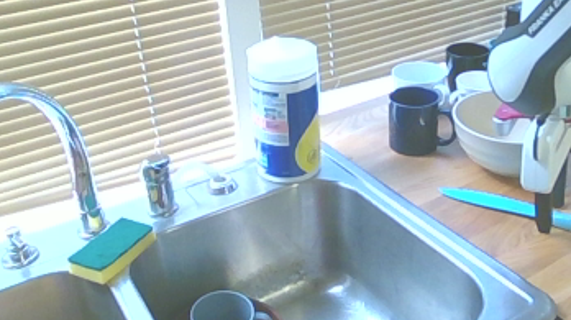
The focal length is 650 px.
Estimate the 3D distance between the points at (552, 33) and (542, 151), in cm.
20.4
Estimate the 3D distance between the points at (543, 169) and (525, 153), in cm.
2.8
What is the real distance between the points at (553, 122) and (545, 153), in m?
0.053
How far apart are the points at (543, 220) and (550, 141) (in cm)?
14.6
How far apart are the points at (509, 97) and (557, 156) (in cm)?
16.6
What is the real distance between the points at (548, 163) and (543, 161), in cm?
0.6
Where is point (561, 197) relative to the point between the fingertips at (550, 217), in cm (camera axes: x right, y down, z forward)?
2.4, -2.4, 1.9
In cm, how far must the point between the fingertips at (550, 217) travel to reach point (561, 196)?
4.0
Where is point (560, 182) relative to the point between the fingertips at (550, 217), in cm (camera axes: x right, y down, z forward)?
1.8, -4.6, 1.2
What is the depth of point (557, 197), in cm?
93.6
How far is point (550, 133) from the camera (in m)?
0.785
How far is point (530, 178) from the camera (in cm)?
79.5
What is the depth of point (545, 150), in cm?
77.8
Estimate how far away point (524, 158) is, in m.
0.793
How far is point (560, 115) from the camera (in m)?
0.809
